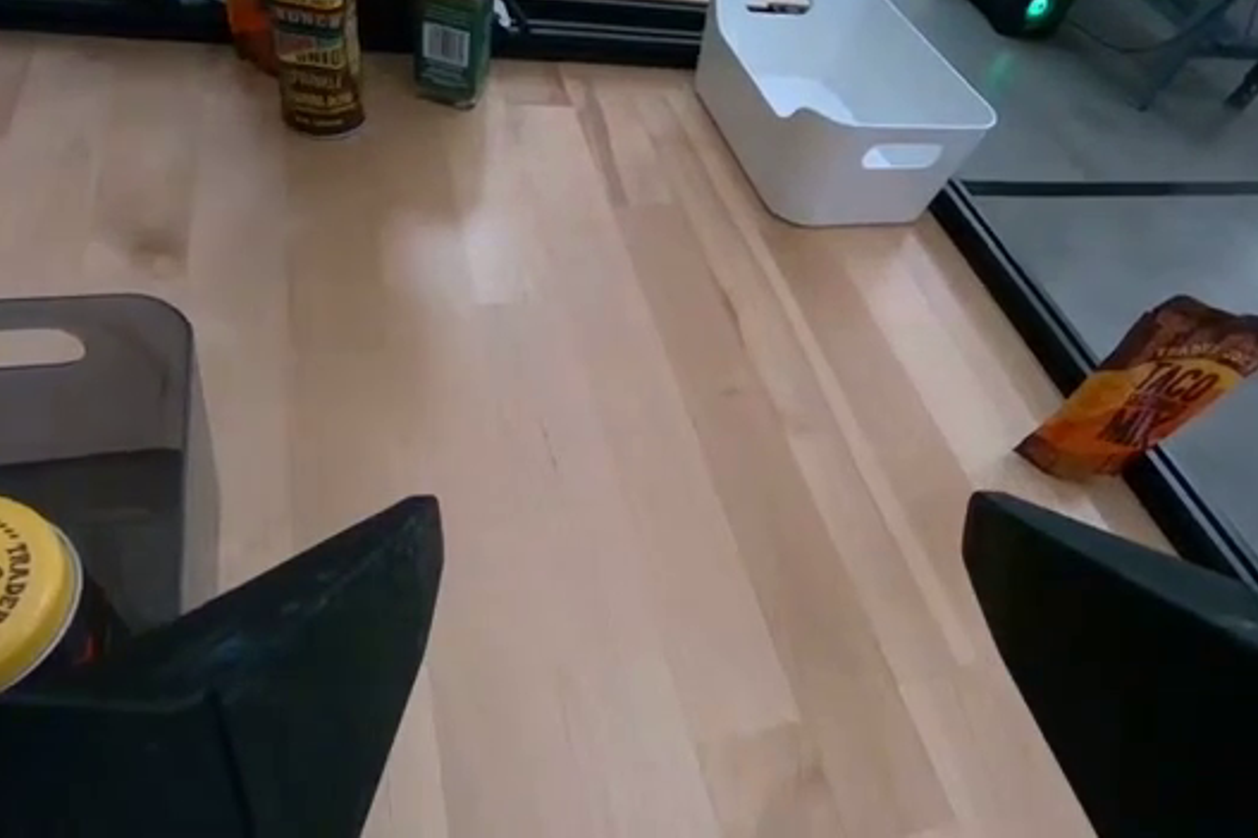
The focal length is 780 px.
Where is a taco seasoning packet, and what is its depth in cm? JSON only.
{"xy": [1192, 347], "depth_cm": 35.0}
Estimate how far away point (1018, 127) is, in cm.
266.1
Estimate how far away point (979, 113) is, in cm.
49.6
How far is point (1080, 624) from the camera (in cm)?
8.3
